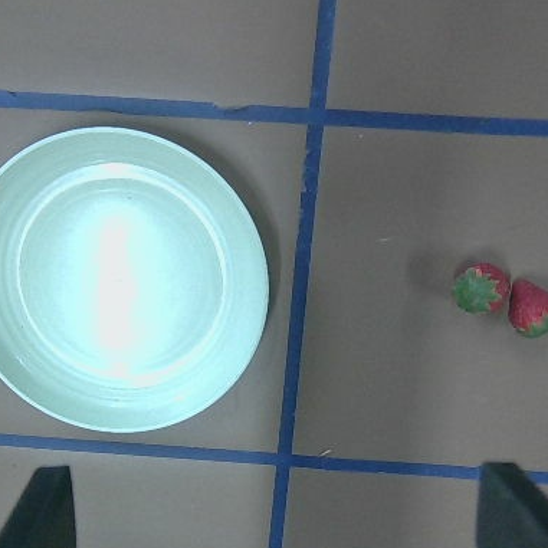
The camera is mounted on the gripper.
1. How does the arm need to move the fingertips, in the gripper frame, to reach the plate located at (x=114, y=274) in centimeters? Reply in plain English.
Looks like 9.1 cm to the left, 0.6 cm up and 28.5 cm forward.
